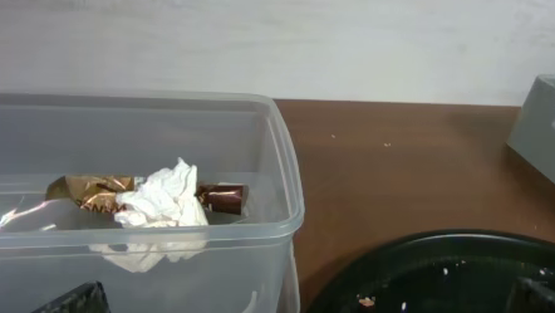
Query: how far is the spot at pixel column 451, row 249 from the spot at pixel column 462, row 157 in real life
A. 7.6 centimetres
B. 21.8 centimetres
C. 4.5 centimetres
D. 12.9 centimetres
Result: B
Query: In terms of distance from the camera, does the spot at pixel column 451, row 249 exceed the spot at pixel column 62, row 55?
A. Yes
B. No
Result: B
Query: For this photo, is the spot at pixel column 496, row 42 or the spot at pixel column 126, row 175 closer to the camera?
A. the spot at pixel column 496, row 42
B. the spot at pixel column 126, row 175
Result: B
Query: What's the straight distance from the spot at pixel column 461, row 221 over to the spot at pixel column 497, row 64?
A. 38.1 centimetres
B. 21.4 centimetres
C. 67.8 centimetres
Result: A
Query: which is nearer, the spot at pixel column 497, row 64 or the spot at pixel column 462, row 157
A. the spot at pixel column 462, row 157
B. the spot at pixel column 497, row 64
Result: A
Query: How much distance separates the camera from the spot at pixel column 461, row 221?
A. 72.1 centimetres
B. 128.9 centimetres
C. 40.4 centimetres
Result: C
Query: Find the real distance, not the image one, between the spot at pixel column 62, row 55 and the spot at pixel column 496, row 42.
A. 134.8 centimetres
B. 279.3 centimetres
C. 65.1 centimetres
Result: C
